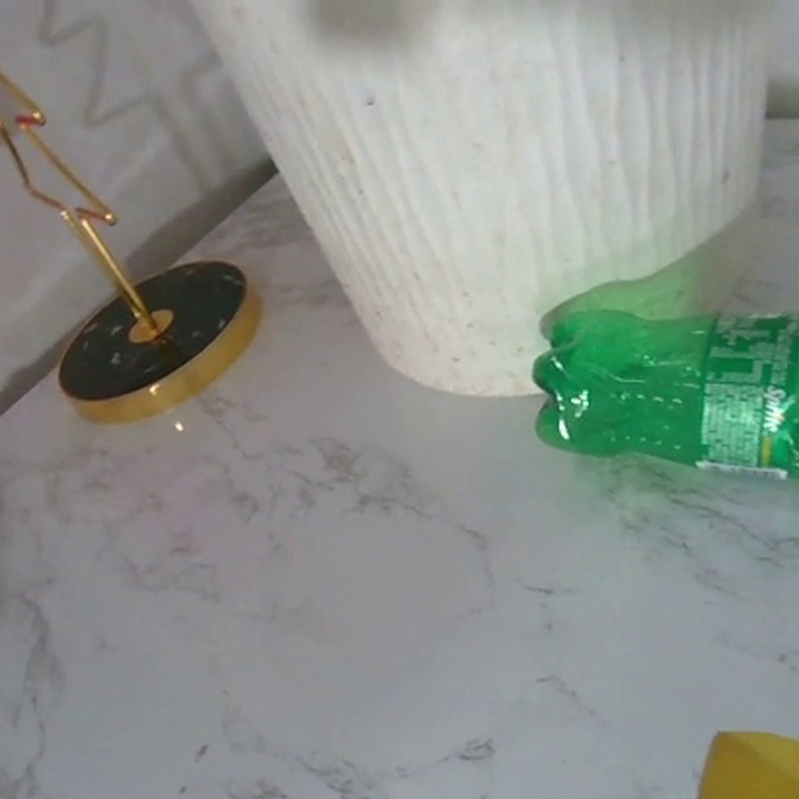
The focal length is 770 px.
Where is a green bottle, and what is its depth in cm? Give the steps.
Pixel: (784, 394)
Edge pixels: (748, 473), (751, 317)
Size in the image = √((751 − 748)² + (473 − 317)²) = 156 px
True size ≈ 5.8 cm
Depth = focal length × true size ÷ size in the image = 770 × 5.8 ÷ 156 = 28.6 cm
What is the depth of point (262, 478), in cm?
42.2
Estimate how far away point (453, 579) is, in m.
0.330
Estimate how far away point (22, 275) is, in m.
0.647
